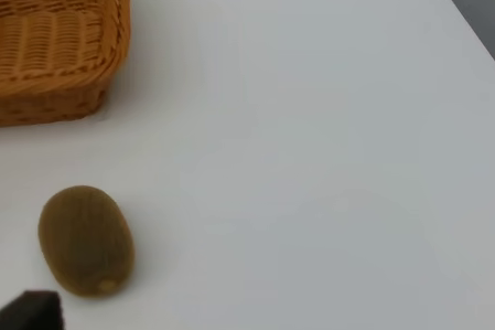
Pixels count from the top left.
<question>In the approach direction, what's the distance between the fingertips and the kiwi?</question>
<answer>0.247 meters.</answer>
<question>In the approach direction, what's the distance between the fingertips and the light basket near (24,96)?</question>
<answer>0.360 meters.</answer>
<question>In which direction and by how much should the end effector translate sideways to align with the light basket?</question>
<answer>Left by 0.172 meters.</answer>
